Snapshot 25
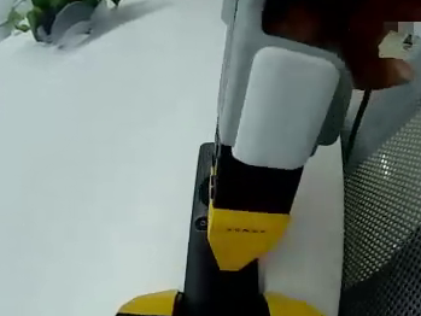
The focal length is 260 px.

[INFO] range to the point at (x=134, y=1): 71.1 centimetres
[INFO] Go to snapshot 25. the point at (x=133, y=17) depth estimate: 53.8 centimetres
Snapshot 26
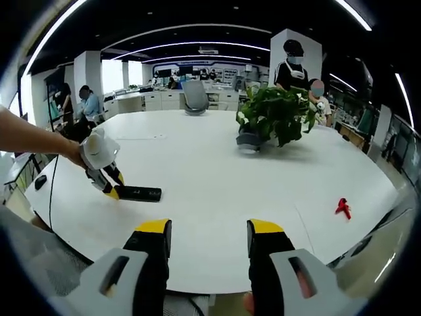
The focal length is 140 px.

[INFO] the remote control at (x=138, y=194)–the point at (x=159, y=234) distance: 28.0 centimetres
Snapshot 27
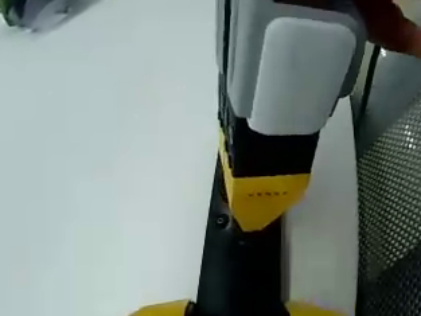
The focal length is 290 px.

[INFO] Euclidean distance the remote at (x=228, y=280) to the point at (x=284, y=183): 5.6 centimetres
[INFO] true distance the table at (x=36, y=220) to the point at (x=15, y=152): 8.5 centimetres
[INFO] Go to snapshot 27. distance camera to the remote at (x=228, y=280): 11.7 centimetres
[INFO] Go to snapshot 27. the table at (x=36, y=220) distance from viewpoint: 16.4 centimetres
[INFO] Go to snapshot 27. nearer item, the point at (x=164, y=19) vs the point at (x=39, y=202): the point at (x=39, y=202)
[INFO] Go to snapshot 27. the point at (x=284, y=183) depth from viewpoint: 9.0 centimetres
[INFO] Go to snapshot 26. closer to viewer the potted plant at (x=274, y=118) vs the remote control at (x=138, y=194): the remote control
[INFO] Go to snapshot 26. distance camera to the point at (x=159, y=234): 8.2 centimetres
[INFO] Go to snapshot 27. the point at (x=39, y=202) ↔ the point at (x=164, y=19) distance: 28.9 centimetres
